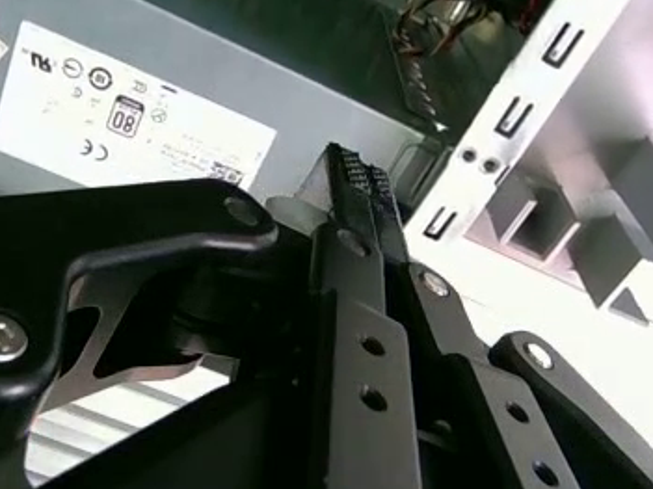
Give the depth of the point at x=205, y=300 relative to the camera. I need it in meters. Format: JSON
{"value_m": 0.110}
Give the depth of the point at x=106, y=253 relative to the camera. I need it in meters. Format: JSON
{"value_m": 0.092}
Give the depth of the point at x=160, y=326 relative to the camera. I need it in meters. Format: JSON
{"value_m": 0.109}
